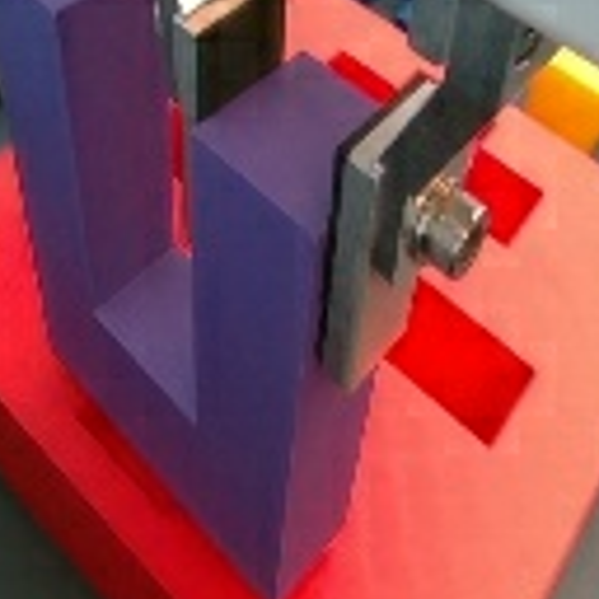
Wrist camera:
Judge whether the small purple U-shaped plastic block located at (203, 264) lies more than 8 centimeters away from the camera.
yes

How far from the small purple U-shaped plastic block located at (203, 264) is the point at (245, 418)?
2.8 centimeters

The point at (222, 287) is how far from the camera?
14.7 centimeters

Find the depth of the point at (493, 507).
22.8 centimeters

